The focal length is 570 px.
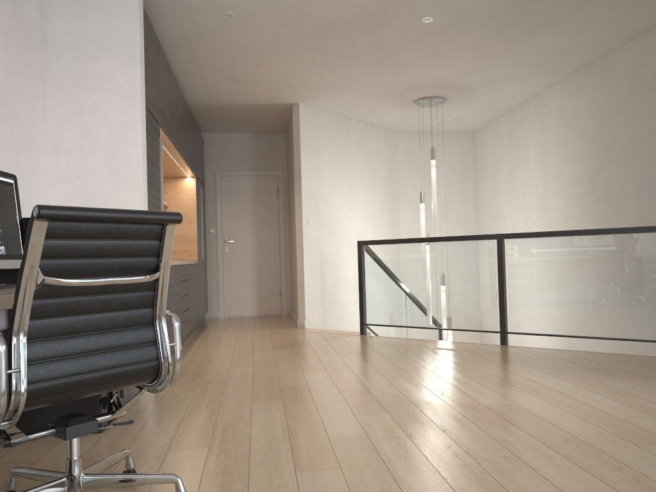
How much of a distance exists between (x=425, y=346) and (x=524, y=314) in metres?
0.91

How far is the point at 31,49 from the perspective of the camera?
3433 millimetres

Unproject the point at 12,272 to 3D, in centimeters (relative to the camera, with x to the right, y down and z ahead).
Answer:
(-158, 13, 284)

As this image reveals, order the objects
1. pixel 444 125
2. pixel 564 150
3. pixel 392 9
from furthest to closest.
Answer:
pixel 444 125, pixel 564 150, pixel 392 9

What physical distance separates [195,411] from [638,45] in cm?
475

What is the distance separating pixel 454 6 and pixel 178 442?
141 inches

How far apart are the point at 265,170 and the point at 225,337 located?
10.1 ft

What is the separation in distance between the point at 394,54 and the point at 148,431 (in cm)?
395

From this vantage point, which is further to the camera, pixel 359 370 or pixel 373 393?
pixel 359 370

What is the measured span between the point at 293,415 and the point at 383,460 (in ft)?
2.66

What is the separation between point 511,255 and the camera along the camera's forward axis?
5069 mm

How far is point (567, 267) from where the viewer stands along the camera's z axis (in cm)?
478

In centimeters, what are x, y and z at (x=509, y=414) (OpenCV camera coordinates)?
(93, 86, 292)

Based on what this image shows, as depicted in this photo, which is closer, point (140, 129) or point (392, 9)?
point (140, 129)

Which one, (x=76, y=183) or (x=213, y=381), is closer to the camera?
(x=76, y=183)

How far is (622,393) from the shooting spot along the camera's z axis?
3.27 m

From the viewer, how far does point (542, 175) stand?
6.71m

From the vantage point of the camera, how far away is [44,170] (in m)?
3.60

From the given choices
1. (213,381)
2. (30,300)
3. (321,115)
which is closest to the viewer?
(30,300)

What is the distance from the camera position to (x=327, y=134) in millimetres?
7252

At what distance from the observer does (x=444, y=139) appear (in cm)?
870

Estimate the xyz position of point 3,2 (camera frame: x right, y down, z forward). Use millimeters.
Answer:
(-1753, -1313, 3069)

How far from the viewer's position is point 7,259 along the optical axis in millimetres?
2609
